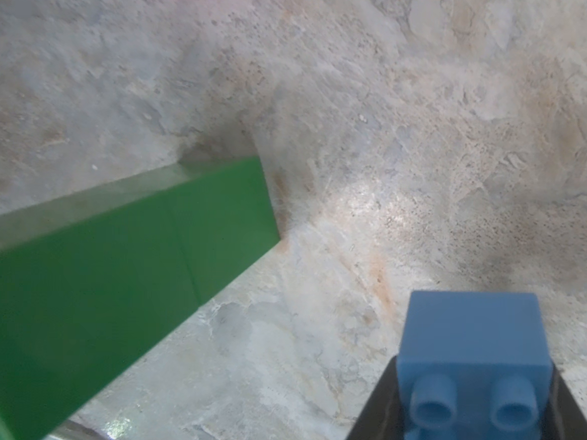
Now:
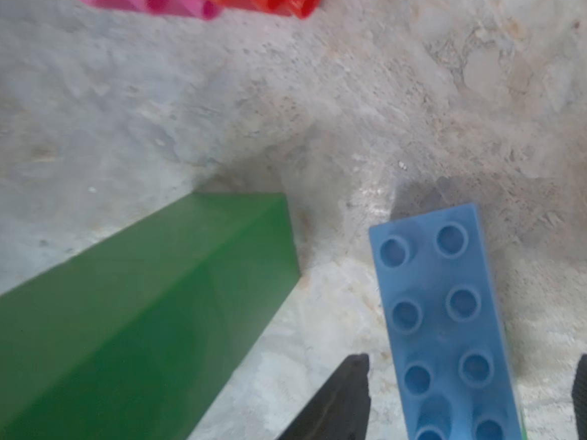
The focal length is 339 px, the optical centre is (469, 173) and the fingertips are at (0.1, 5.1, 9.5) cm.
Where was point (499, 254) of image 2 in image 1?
[466, 203]
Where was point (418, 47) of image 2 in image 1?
[364, 0]
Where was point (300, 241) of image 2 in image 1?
[277, 203]
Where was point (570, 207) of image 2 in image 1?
[530, 147]
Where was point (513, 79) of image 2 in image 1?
[456, 21]
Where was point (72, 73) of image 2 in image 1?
[72, 59]
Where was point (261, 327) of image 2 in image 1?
[233, 277]
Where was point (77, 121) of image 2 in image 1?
[78, 103]
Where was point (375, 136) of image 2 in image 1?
[334, 91]
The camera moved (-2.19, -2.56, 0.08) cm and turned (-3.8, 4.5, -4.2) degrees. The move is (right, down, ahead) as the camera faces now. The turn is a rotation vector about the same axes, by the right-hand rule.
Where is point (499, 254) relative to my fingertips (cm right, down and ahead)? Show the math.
Match in image 1: (466, 203)
Lens distortion: small
Corrected for the turn = (466, 203) rotated by (3.8, -4.5, 4.2) degrees = (438, 179)
Shift in y = 179 - 254 = -75 px
Pixels from centre = 179 - 173 = 6 px
Depth = (focal length * move down - pixels from centre * move ahead) / shift = (339 * (-2.56) - 6 * 0.08) / (-75) = (-867.84 - 0.48) / (-75) = -868.32 / (-75) = 11.6 cm
Right of the camera: about 1.0 cm
Down from the camera: about 2.6 cm
Offset = (right, down, depth) - fingertips = (1.0, 2.6, 11.6) - (0.1, 5.1, 9.5) = (0.9, -2.5, 2.1) cm
Would the fingertips close on that exact spot? no
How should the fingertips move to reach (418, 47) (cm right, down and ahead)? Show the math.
Match in image 1: (364, 0)
Lens distortion: small
Corrected for the turn = (364, 0) rotated by (3.8, -4.5, 4.2) degrees = (344, -44)
Shift in y = -44 - 47 = -91 px
Pixels from centre = -44 - 173 = -217 px
Depth = (focal length * move down - pixels from centre * move ahead) / shift = (339 * (-2.56) - (-217) * 0.08) / (-91) = (-867.84 - (-17.36)) / (-91) = -850.48 / (-91) = 9.3 cm
Right of the camera: about -1.4 cm
Down from the camera: about -3.3 cm
Offset = (right, down, depth) - fingertips = (-1.4, -3.3, 9.3) - (0.1, 5.1, 9.5) = (-1.5, -8.4, -0.2) cm
Would the fingertips close on that exact spot? no
